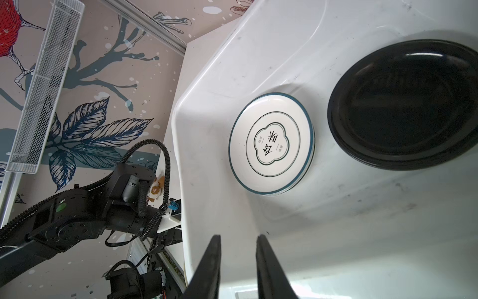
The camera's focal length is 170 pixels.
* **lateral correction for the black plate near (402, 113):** Right
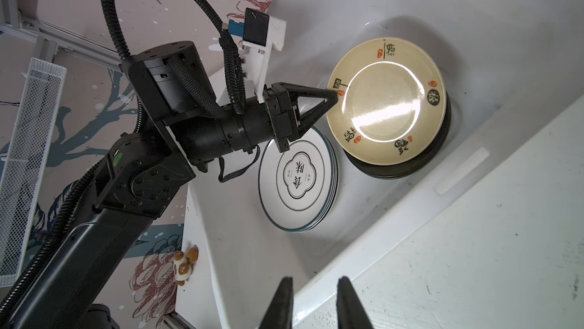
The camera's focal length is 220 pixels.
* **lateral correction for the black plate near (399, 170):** Right
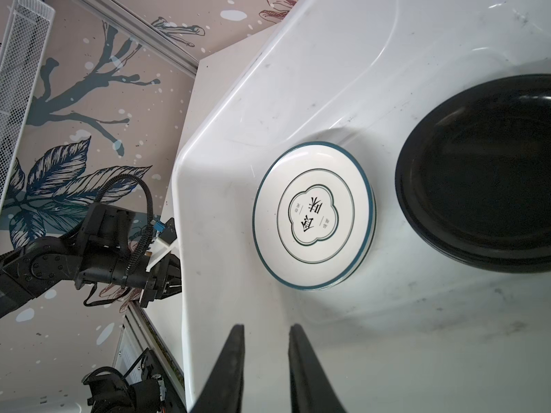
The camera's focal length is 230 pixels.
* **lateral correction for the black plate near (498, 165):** Right
